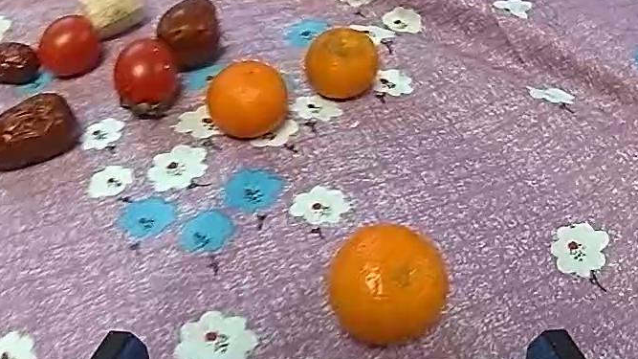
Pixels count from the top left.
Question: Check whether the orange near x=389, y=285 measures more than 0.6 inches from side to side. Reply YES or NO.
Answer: YES

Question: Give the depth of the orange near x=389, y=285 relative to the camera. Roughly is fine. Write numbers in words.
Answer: seven inches

